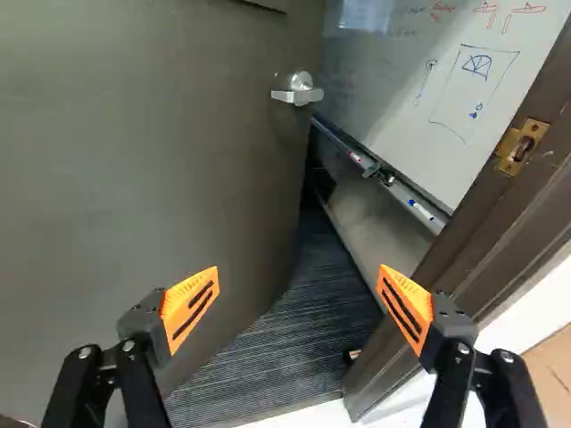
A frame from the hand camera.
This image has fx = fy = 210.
What distance is the door @ (161, 179) from the camera at (cm)?
Answer: 43.4 cm
Pixel (341, 170) from pixel (337, 405), distance (cm)?
Answer: 151.7 cm
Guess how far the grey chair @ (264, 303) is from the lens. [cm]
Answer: no grey chair visible
Which has the larger distance to the camera, pixel (443, 251) or pixel (343, 272)?
Answer: pixel (343, 272)
